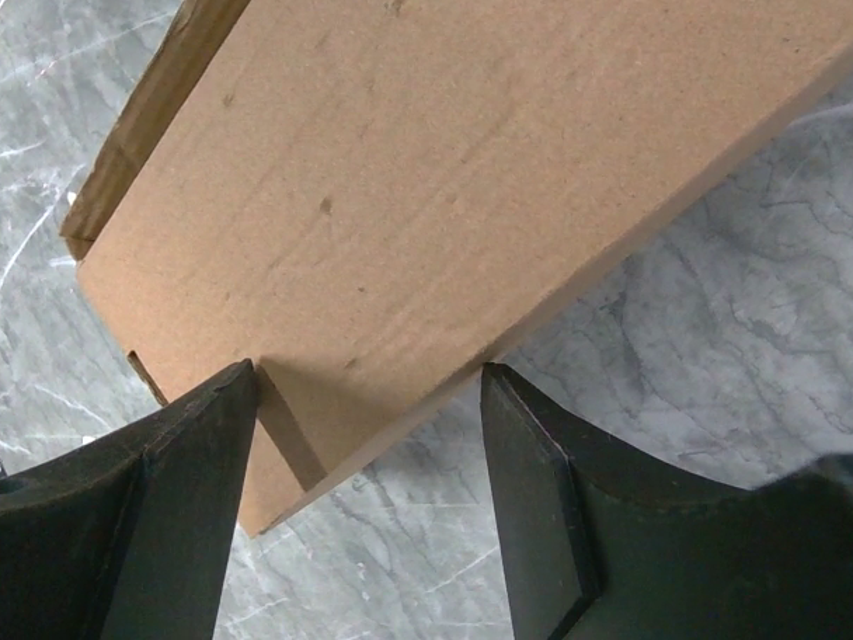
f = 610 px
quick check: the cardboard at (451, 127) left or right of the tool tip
right
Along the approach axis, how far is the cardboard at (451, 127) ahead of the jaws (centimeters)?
approximately 1.8 cm
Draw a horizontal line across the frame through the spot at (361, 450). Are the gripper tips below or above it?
above
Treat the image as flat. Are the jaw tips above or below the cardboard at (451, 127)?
below
